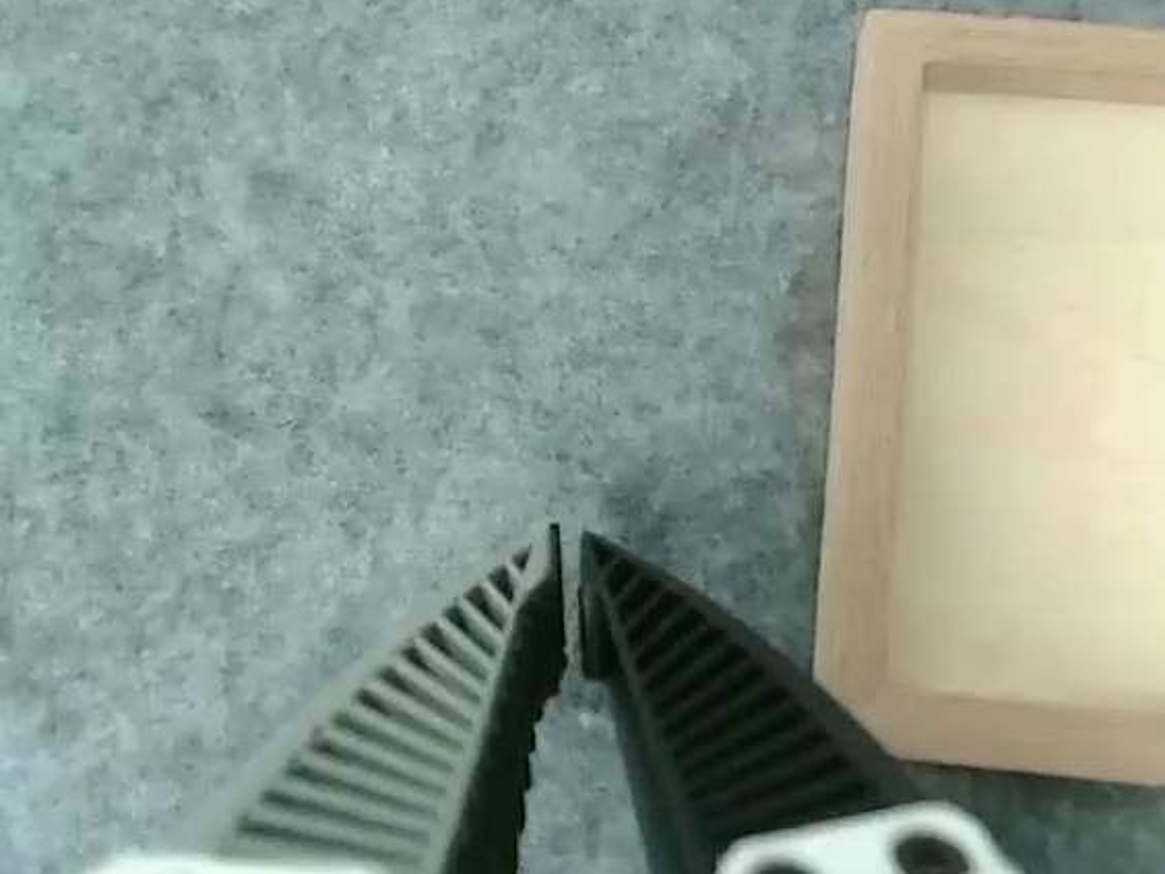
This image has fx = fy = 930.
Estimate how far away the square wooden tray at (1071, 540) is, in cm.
15.2
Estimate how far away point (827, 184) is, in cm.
16.4
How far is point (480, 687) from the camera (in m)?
0.10
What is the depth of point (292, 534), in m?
0.16
